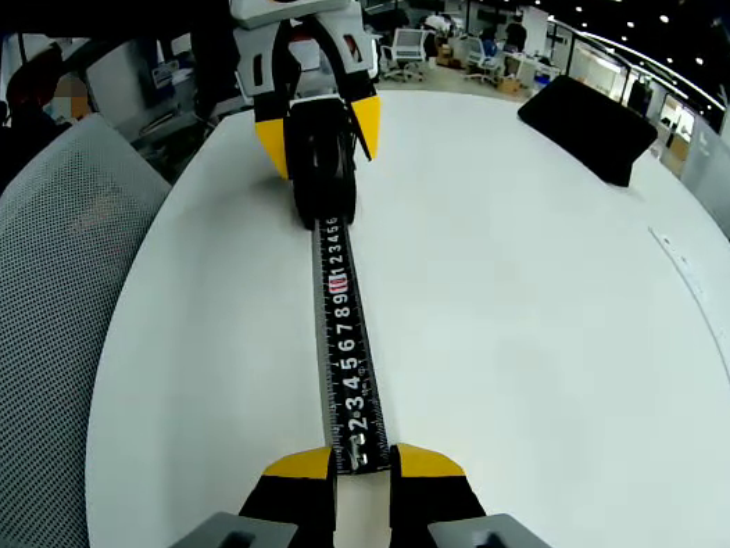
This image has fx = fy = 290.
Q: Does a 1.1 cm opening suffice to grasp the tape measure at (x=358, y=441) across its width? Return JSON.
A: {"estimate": false}
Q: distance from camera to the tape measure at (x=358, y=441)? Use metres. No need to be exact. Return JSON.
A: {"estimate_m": 0.11}
